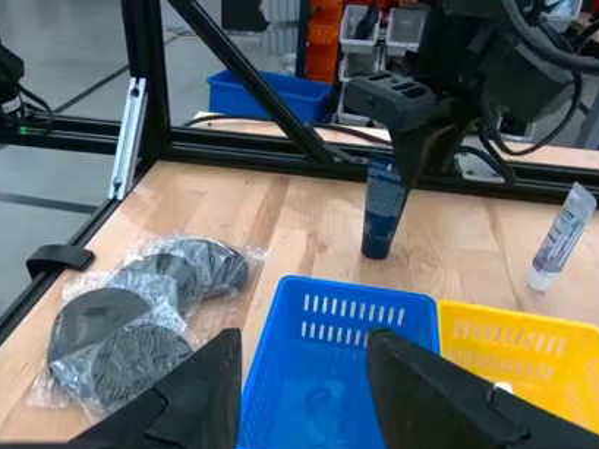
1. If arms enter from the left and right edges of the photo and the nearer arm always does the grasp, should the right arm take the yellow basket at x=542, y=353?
yes
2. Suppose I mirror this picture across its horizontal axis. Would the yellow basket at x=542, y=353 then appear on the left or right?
right
